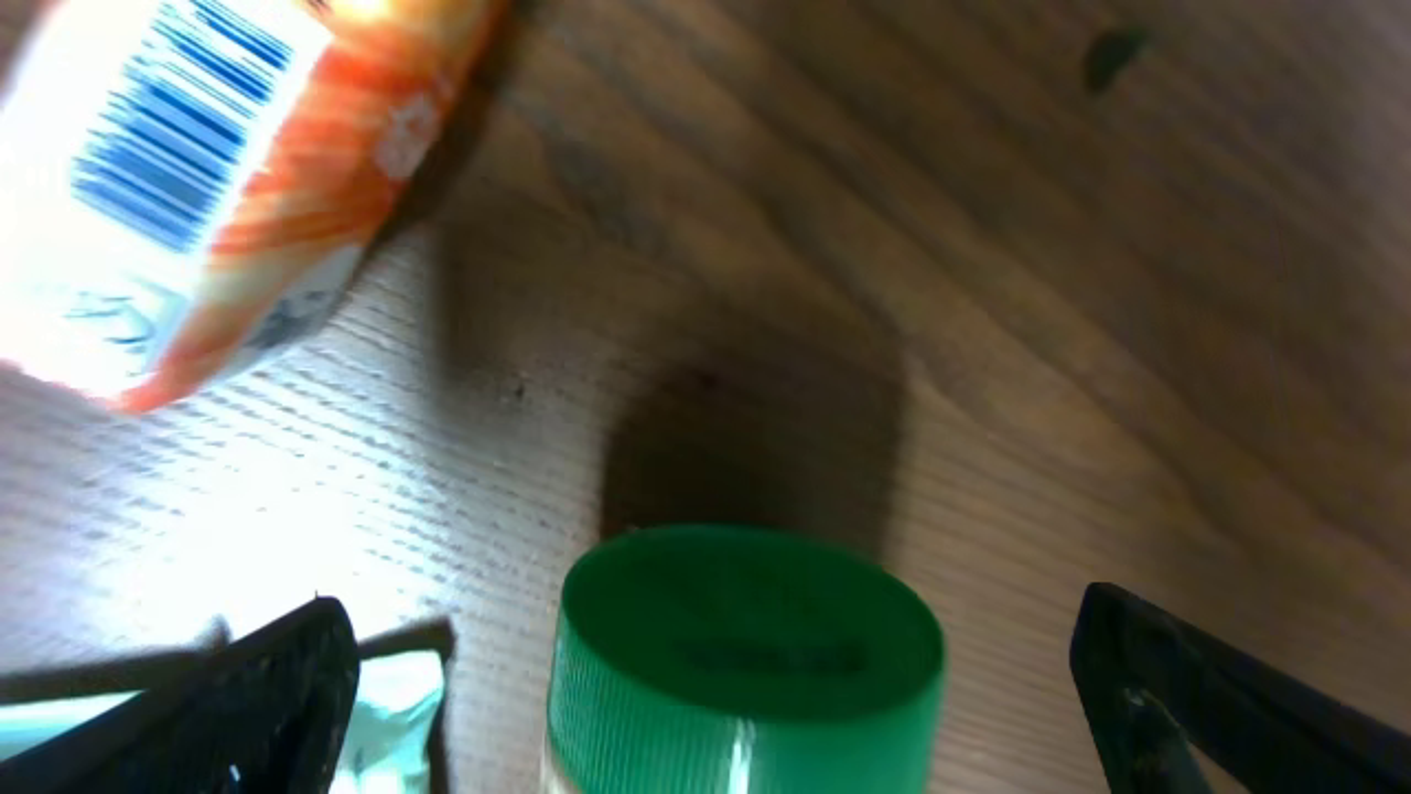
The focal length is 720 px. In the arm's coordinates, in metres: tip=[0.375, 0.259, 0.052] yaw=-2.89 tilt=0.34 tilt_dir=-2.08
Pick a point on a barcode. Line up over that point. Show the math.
Barcode: pixel (212, 65)
Where the gripper would land: (645, 539)
Offset right in the picture ≈ -0.052 m
Offset up in the picture ≈ 0.071 m
Picture right, in the arm's axes = (cos(yaw), sin(yaw)) = (cos(-2.89), sin(-2.89)) = (-0.969, -0.249)
Picture up, in the arm's axes = (-sin(yaw), cos(yaw)) = (0.249, -0.969)
Move = offset right * picture right + offset up * picture up = -0.052 * (-0.969, -0.249) + 0.071 * (0.249, -0.969) = (0.068, -0.056) m
Goal = tip + move = (0.375, 0.259) + (0.068, -0.056) = (0.443, 0.203) m
Length of the move = sqrt(0.068^2 + (-0.056)^2) = 0.088 m
Already lined up (within 0.02 m)? 0.088 >= 0.02, so no
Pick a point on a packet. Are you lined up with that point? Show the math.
Packet: pixel (223, 122)
Where the gripper would land: (645, 539)
Offset right in the picture ≈ -0.051 m
Offset up in the picture ≈ 0.066 m
Picture right, in the arm's axes = (cos(yaw), sin(yaw)) = (cos(-2.89), sin(-2.89)) = (-0.969, -0.249)
Picture up, in the arm's axes = (-sin(yaw), cos(yaw)) = (0.249, -0.969)
Move = offset right * picture right + offset up * picture up = -0.051 * (-0.969, -0.249) + 0.066 * (0.249, -0.969) = (0.066, -0.051) m
Goal = tip + move = (0.375, 0.259) + (0.066, -0.051) = (0.441, 0.208) m
Length of the move = sqrt(0.066^2 + (-0.051)^2) = 0.083 m
Lined up (within 0.02 m)? 0.083 >= 0.02, so no
